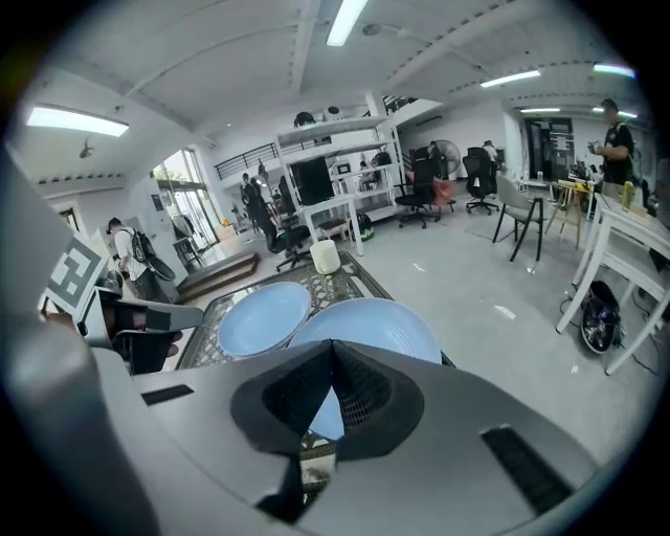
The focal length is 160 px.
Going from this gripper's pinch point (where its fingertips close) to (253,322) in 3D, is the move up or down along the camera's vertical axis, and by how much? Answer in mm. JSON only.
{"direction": "down", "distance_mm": 102}

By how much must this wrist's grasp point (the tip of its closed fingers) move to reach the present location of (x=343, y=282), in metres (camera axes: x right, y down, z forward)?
(0.034, -0.002, 0.372)

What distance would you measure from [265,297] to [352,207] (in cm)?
148.4

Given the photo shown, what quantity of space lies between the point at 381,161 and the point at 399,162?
12.73 inches

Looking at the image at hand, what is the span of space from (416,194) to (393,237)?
913 millimetres

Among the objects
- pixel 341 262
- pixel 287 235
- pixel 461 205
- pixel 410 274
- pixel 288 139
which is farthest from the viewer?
pixel 461 205

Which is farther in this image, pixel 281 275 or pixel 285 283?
pixel 281 275

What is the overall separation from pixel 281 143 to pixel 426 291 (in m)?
2.819

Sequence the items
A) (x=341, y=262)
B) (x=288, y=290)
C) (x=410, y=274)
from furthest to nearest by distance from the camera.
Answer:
(x=410, y=274) > (x=341, y=262) > (x=288, y=290)

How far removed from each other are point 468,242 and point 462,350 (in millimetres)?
1439

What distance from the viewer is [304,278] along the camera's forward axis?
555 mm

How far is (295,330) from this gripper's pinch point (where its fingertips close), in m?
0.215

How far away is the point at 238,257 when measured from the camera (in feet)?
9.123

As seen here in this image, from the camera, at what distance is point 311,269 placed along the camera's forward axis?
0.593 meters

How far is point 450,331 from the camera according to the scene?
0.810 metres

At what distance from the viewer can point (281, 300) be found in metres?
0.433

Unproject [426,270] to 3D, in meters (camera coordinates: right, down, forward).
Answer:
(0.864, 0.049, 1.375)

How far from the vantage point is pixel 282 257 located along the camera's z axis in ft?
8.720

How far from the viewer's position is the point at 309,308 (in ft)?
1.119

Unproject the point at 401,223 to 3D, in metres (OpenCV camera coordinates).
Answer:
(1.102, -0.698, 2.472)

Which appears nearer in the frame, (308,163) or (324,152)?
(308,163)

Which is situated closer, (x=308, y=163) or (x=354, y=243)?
(x=308, y=163)

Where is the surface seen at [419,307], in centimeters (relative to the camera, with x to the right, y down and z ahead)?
(61.4, 30.6, 105.8)

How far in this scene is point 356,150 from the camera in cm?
239.1

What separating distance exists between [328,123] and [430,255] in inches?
90.30

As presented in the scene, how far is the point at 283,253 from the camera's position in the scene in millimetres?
2776

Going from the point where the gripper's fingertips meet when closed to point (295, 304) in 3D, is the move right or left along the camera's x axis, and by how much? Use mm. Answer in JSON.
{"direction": "left", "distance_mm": 97}
